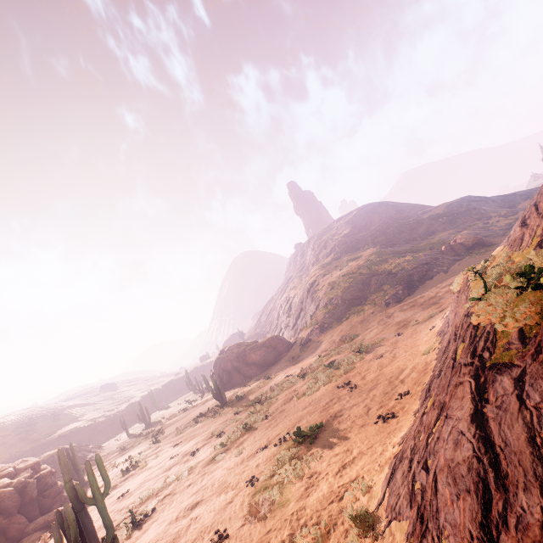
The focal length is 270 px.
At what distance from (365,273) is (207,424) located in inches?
1142

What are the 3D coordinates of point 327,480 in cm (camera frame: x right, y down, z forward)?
(150, 563, 731)

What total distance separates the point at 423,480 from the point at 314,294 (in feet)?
141

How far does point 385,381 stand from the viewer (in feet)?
38.4

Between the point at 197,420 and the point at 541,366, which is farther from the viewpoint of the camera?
the point at 197,420

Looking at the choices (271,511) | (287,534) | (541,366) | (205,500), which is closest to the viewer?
(541,366)

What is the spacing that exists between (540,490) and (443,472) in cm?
123

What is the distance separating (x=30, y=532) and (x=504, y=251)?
1085 inches

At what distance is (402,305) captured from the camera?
27969 mm

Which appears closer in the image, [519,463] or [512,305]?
[519,463]

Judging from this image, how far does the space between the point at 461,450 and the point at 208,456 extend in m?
13.6

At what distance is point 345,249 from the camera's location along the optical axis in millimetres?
63531

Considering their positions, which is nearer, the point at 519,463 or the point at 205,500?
the point at 519,463

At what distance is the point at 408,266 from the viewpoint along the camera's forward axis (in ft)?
118

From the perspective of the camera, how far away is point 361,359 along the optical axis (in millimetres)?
16766

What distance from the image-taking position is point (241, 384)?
32406mm

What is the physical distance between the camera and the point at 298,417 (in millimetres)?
12922

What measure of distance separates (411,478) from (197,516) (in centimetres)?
779

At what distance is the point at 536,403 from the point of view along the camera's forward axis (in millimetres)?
3502

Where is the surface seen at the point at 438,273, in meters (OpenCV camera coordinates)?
(19.98, 0.25, 32.53)

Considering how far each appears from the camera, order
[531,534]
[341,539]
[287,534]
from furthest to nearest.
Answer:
1. [287,534]
2. [341,539]
3. [531,534]

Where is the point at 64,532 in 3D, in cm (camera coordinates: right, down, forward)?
(-743, 935, 973)

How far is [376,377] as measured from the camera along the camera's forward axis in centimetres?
1269
